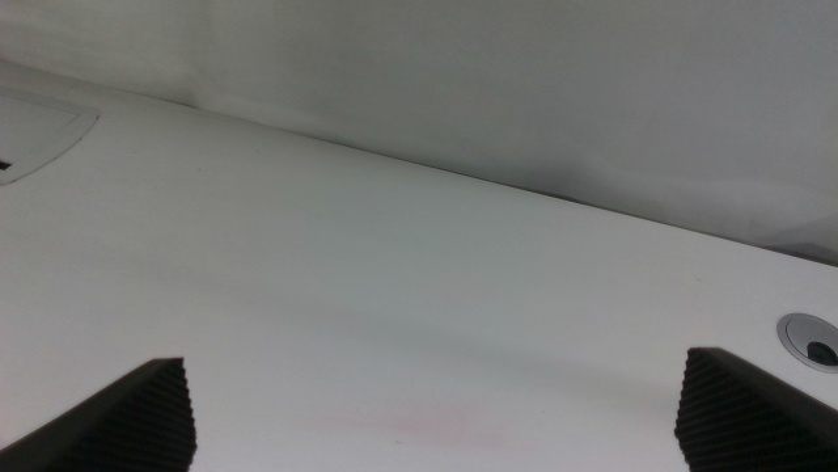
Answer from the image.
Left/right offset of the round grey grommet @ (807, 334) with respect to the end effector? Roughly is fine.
11 inches to the right

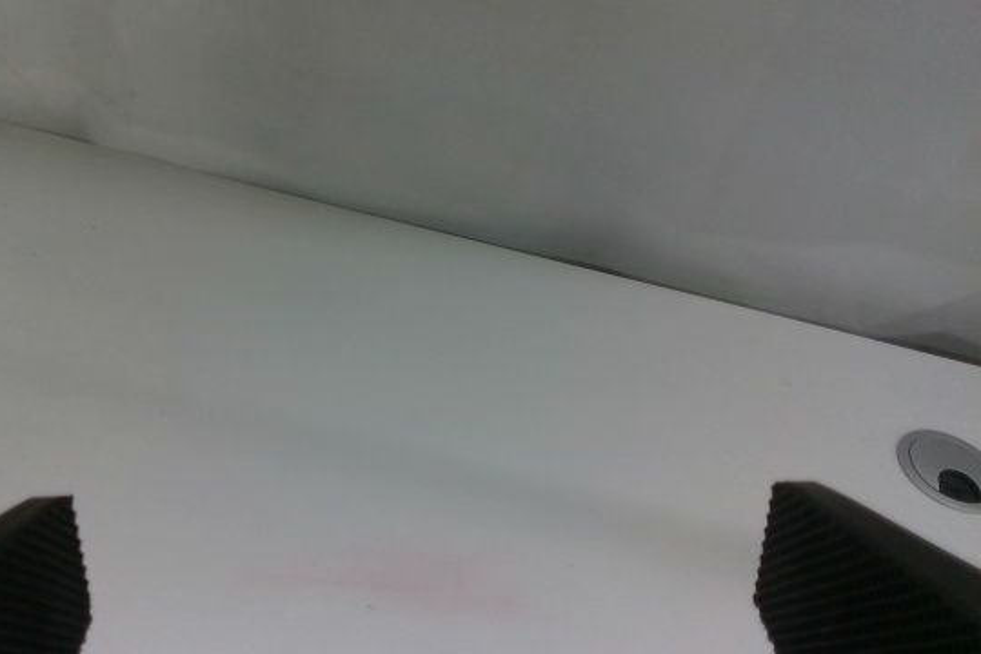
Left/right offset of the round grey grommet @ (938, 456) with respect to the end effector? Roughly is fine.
11 inches to the right

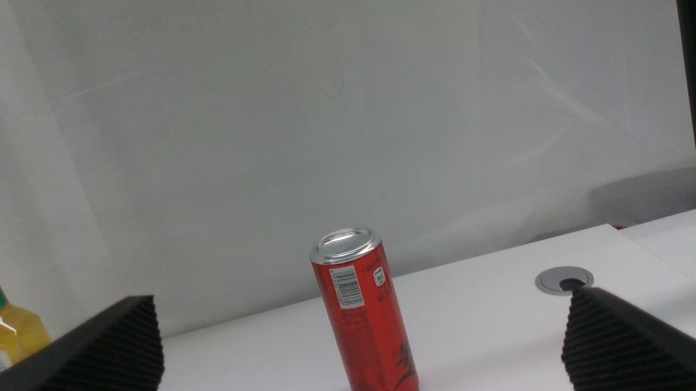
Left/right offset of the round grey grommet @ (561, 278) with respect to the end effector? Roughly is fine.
8 inches to the right

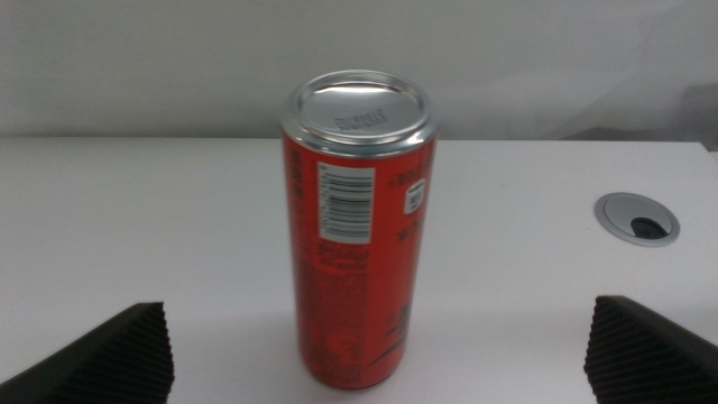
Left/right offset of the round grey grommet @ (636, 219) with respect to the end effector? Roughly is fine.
7 inches to the right

